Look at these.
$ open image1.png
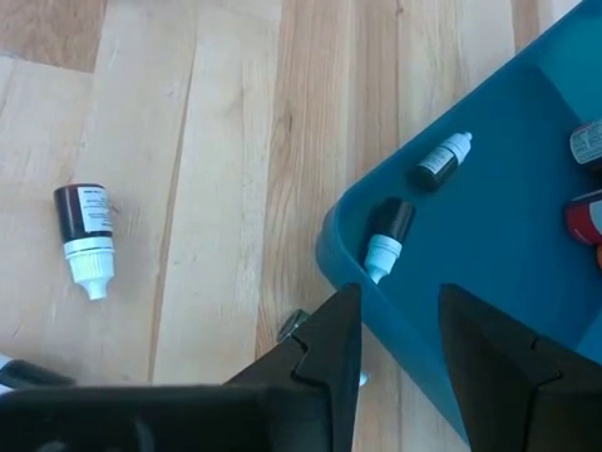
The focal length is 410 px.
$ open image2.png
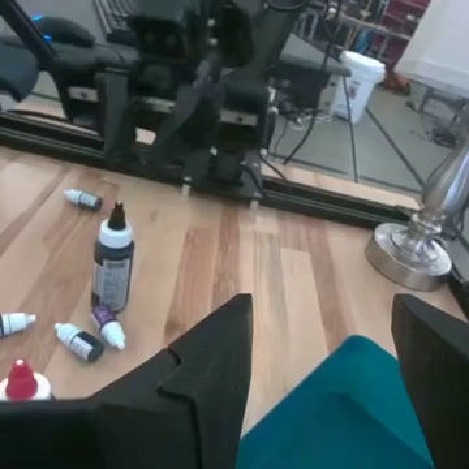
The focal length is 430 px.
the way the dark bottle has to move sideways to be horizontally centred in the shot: right.
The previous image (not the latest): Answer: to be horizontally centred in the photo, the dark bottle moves left.
